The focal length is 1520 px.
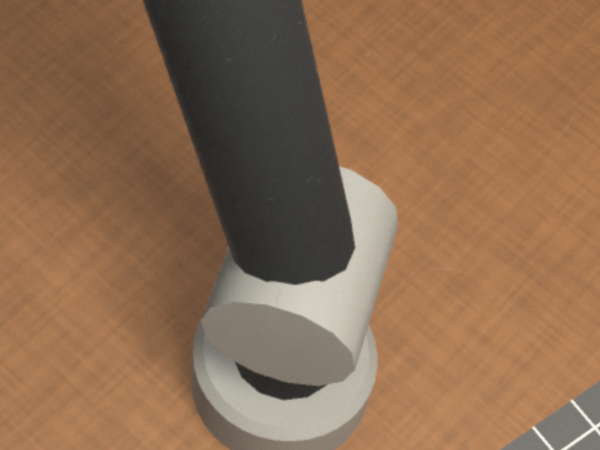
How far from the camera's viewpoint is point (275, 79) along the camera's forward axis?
1.426ft

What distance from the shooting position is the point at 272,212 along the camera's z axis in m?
0.48

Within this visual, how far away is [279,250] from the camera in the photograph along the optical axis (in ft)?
1.65

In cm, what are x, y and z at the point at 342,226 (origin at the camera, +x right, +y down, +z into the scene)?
(1.4, 0.0, 51.5)

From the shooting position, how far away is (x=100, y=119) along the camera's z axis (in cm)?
70.0

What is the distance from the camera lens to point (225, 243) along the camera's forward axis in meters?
0.67

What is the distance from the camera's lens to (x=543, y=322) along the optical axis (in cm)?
66.9

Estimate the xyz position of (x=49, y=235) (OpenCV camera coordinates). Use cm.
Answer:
(-11.1, 0.5, 66.7)

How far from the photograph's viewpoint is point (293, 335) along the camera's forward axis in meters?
0.53

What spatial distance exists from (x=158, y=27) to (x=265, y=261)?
0.11m

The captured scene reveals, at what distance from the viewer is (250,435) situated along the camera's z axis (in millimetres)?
598

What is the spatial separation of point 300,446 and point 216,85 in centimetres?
21.5

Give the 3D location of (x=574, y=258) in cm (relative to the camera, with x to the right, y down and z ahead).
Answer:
(12.3, 1.5, 68.6)

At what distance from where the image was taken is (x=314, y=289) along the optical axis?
52.0 cm
